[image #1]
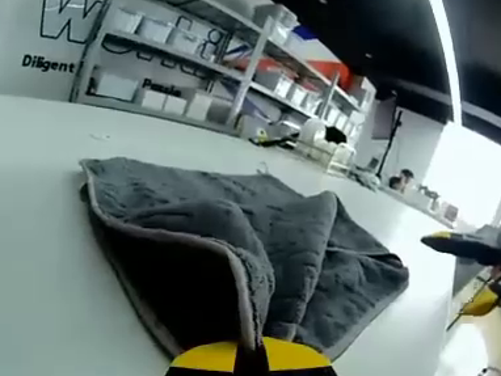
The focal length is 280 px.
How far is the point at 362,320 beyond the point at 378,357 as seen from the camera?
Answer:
From the camera, the point at 362,320 is more distant than the point at 378,357 by 3 centimeters.
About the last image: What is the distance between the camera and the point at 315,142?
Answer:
Measured from the camera, the point at 315,142 is 145 centimeters away.
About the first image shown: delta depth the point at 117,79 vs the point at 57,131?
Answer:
Behind the point at 57,131, at a greater camera distance, sits the point at 117,79, by 171 centimeters.
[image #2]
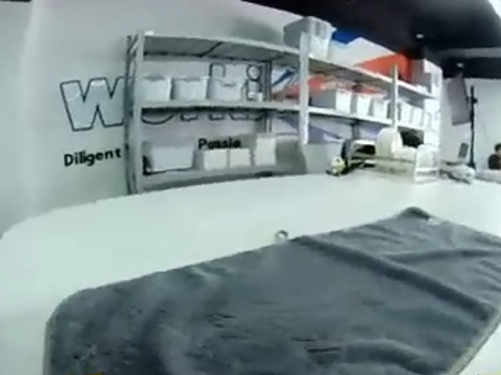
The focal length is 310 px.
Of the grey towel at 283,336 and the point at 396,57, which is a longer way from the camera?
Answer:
Between the grey towel at 283,336 and the point at 396,57, the one lying at greater depth is the point at 396,57.
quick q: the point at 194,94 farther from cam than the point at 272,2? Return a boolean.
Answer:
False
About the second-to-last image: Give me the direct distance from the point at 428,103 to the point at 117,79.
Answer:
The distance separating the point at 428,103 and the point at 117,79 is roughly 600 centimeters.
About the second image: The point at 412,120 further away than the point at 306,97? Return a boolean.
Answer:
True
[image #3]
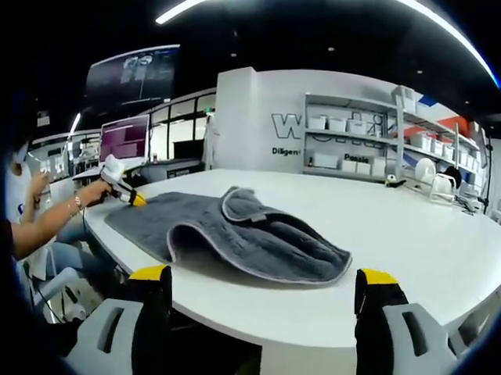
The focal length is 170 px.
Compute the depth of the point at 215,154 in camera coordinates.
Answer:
The range from the camera to the point at 215,154 is 300 centimeters.
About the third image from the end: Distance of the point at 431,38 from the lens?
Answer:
Seen from the camera, the point at 431,38 lies at a depth of 272 centimeters.
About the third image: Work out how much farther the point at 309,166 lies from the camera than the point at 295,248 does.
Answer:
Along the optical axis, the point at 309,166 is offset behind the point at 295,248 by 219 centimeters.
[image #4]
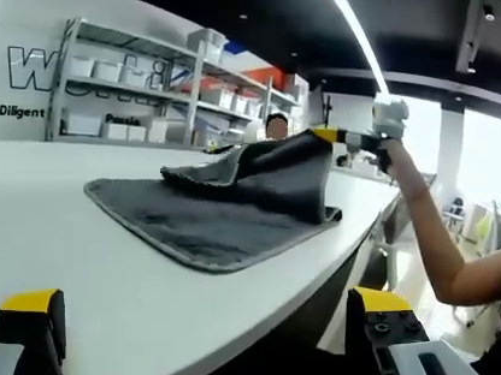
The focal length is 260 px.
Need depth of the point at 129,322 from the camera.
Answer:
From the lens, the point at 129,322 is about 12 centimeters away.
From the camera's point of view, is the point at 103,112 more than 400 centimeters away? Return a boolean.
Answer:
False
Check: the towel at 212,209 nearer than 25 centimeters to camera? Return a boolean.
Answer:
False
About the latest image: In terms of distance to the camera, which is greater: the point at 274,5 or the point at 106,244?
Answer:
Of the pair the point at 274,5 and the point at 106,244, the one farther out is the point at 274,5.
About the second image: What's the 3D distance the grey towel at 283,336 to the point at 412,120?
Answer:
The point at 412,120 lies at a distance from the grey towel at 283,336 of about 440 centimeters.
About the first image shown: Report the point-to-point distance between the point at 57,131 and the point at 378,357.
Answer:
Taking depth into account, the point at 57,131 and the point at 378,357 are 56 centimeters apart.
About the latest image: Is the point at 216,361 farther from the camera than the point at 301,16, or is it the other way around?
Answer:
Comparing the point at 216,361 with the point at 301,16, the object at greater depth is the point at 301,16.
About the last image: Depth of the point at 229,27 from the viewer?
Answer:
The point at 229,27 sits 350 centimeters from the camera.
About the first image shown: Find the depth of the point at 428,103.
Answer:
From the lens, the point at 428,103 is about 511 centimeters away.
